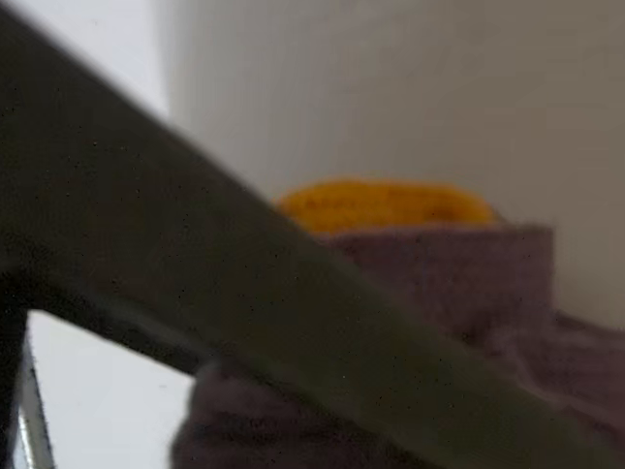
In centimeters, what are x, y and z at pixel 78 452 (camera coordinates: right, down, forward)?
(-6.0, 5.4, 17.1)

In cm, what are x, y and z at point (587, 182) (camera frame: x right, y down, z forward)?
(3.7, -0.6, 8.6)

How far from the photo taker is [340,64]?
109mm

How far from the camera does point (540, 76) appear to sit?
8.9cm

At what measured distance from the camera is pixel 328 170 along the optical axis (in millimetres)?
113

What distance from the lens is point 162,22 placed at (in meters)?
0.13

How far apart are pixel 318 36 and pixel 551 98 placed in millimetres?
41

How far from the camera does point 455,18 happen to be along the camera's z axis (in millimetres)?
96

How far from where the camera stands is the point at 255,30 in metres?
0.12

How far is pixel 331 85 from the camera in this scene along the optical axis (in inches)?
4.35

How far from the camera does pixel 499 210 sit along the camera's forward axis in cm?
9.4

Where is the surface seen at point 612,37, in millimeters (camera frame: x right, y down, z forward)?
(38, -23, 83)

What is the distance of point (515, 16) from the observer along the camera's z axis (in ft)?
0.30
